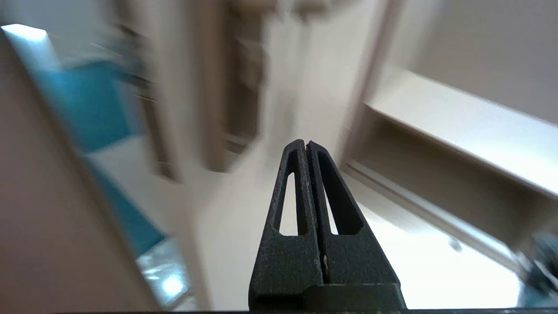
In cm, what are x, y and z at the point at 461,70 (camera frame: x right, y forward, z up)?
(84.1, 130.3, 39.8)

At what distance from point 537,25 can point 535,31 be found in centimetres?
2.3

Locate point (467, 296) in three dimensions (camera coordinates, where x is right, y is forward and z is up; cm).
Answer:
(69.9, 103.3, -51.7)

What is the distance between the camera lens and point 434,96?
1312mm

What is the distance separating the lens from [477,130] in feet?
3.749

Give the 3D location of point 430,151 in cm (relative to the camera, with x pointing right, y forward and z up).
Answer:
(81.1, 151.9, 2.7)

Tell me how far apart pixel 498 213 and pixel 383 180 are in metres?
0.512

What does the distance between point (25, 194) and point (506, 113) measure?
5.325ft

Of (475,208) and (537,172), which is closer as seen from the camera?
(537,172)

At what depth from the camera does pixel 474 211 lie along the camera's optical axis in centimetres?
125.8

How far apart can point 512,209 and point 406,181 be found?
46.9 cm

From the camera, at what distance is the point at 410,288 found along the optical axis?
1017mm

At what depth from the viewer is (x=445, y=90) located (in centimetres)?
135.2

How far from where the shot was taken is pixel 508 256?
1105mm

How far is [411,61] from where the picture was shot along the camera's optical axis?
135.7 centimetres

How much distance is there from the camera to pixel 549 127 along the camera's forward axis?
46.06 inches

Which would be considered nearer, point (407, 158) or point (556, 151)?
point (556, 151)

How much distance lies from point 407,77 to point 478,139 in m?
0.475

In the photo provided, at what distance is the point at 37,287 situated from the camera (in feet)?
1.584

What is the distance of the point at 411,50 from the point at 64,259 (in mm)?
1395
